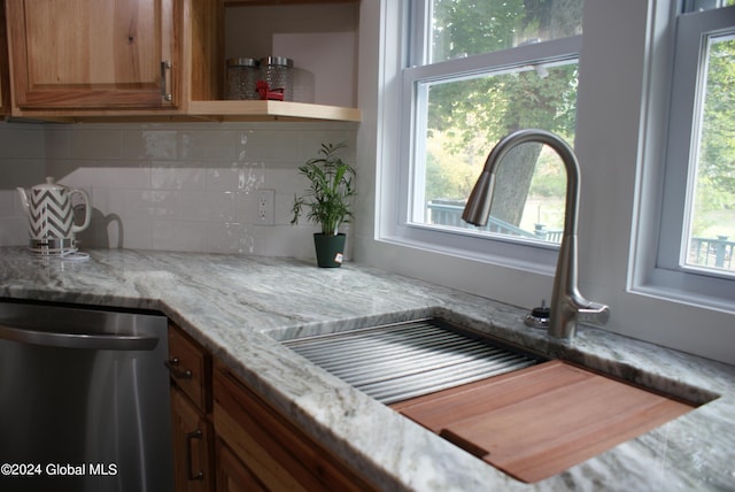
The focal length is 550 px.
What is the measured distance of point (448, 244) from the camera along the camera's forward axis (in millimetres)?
1688

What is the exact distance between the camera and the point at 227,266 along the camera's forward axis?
1886 mm

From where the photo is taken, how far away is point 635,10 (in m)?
1.07

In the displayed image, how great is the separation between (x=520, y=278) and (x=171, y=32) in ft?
4.25

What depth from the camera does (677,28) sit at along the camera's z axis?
3.49 feet

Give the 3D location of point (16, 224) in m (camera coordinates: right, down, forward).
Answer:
(-1.44, -0.09, 2.26)

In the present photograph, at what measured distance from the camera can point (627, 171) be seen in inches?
43.1

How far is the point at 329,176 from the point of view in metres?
2.03

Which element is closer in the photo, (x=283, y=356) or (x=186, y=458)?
(x=283, y=356)

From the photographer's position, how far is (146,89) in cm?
178

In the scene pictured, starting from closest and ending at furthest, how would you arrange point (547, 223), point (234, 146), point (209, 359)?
point (209, 359) < point (547, 223) < point (234, 146)

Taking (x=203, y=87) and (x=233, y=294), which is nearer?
(x=233, y=294)

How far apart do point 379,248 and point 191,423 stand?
0.84 m

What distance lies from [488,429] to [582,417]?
16 centimetres

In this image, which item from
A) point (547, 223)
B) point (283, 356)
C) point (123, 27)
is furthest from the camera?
point (123, 27)

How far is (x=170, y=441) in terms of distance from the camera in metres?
1.44

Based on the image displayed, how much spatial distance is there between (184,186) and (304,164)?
509mm

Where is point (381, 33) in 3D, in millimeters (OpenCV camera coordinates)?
(47, -694, 1809)

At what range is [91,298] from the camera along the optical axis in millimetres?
1464

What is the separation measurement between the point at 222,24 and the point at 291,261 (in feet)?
2.94

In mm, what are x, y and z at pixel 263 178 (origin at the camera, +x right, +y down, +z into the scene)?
(-392, -254, 2086)

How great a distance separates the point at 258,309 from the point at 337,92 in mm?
1019

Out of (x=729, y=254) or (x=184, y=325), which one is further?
(x=184, y=325)
